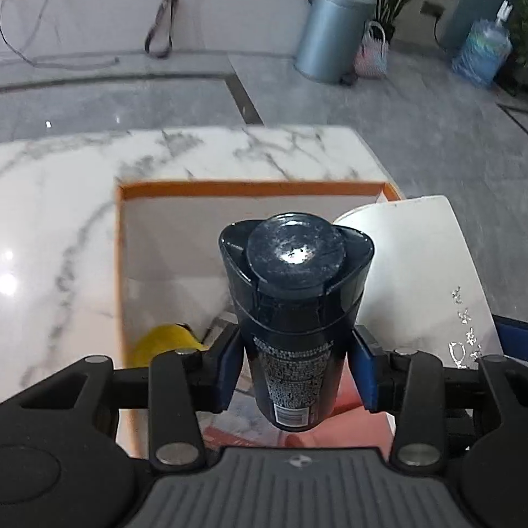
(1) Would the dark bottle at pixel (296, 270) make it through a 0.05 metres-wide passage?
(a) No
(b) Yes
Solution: (b)
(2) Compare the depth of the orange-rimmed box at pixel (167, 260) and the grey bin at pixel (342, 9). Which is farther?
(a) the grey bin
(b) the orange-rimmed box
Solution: (a)
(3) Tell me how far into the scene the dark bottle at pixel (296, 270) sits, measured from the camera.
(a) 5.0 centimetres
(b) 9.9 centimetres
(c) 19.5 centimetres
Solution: (b)
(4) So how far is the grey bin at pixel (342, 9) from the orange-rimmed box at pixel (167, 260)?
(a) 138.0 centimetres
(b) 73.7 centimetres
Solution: (a)
